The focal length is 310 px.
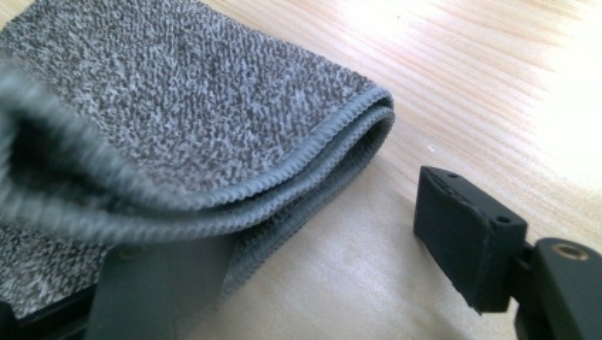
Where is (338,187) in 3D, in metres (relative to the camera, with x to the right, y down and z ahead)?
(0.013, 0.006, 0.105)

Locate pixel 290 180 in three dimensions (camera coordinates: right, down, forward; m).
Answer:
(-0.002, 0.002, 0.072)

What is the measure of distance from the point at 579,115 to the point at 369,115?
0.362 feet

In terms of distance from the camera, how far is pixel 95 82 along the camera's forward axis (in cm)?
9.7

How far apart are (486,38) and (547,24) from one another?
0.036 meters

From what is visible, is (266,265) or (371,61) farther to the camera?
(371,61)

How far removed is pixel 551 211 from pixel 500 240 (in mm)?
64

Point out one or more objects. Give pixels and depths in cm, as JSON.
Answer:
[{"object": "towel", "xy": [213, 121], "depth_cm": 8.4}]

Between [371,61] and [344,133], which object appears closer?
[344,133]

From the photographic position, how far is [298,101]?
0.270ft

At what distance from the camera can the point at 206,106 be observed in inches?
3.46

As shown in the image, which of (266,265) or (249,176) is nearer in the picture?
(249,176)

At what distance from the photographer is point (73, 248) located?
79mm

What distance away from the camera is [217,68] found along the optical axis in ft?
0.310

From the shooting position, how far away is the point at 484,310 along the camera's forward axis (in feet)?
0.227

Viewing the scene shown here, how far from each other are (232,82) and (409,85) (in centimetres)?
8.7

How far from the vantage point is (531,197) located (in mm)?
110

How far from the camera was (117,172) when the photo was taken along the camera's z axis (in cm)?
5.5
